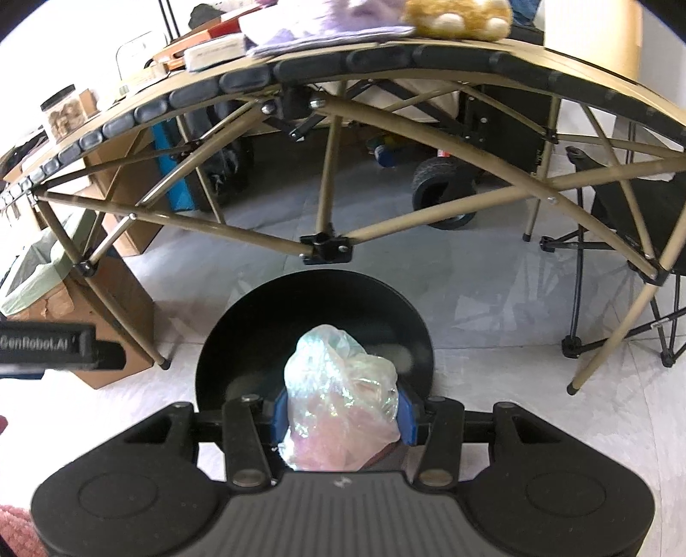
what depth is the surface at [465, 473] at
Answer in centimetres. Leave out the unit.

42.4

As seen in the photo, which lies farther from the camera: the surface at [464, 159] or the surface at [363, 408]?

surface at [464, 159]

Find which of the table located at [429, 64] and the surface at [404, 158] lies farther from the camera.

surface at [404, 158]

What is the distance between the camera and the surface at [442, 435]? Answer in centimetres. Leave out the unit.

7.3

